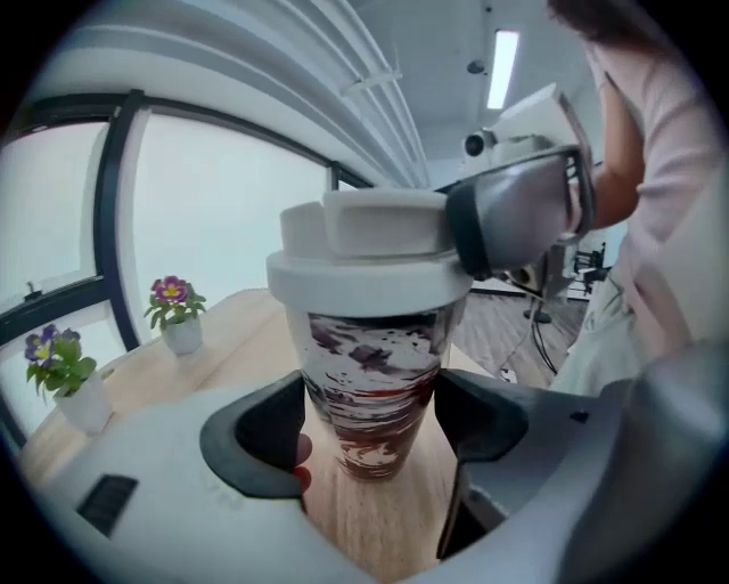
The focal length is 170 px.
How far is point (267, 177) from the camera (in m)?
1.016
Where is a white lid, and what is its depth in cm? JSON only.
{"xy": [370, 252], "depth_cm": 5.5}
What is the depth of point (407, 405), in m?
0.078
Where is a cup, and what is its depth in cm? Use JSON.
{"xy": [370, 372], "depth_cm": 6.5}
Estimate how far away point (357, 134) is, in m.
1.320
